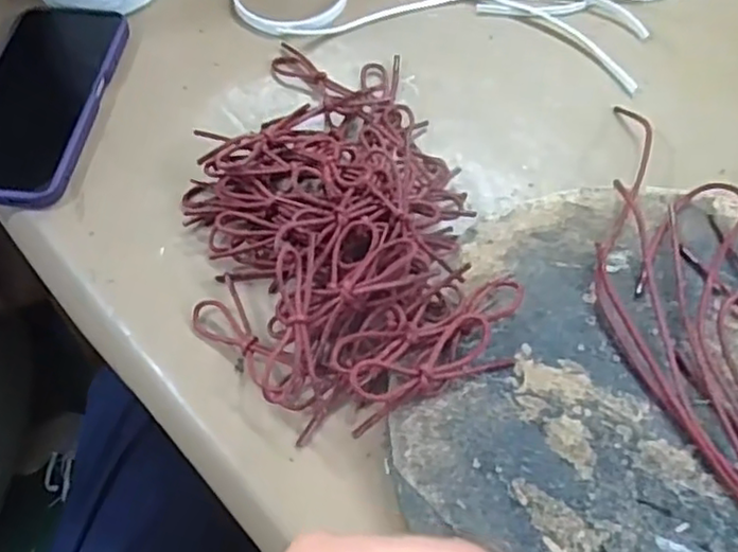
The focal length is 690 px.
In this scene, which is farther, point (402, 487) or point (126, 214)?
point (126, 214)

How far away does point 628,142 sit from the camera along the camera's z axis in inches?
16.59

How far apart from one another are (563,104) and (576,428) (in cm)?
21.0

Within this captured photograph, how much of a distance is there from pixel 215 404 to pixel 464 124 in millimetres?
225

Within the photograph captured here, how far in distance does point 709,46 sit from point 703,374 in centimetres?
24.0

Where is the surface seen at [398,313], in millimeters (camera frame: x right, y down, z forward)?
(13, 18, 333)

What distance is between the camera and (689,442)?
1.047ft

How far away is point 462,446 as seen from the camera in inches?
12.28

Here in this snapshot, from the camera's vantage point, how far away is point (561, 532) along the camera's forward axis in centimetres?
29.7

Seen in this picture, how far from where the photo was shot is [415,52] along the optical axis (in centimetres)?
45.3

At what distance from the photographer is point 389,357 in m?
0.32

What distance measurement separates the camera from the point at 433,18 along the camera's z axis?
469 mm

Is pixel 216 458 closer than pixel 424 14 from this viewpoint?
Yes

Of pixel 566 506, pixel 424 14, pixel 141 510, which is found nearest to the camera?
pixel 566 506

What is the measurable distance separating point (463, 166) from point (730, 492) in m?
0.21

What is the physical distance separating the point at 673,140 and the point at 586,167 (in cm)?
5.5

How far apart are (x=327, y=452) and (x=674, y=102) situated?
0.978ft

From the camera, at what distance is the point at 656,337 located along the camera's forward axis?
344 millimetres

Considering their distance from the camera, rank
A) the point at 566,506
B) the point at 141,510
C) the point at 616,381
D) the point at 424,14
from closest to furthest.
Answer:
the point at 566,506
the point at 616,381
the point at 141,510
the point at 424,14

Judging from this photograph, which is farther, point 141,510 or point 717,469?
point 141,510

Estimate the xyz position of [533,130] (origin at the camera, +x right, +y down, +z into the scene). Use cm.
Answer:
(9.7, -8.7, 42.9)

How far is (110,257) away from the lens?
1.201 feet

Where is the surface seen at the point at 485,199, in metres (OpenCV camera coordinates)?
(0.064, -0.043, 0.399)
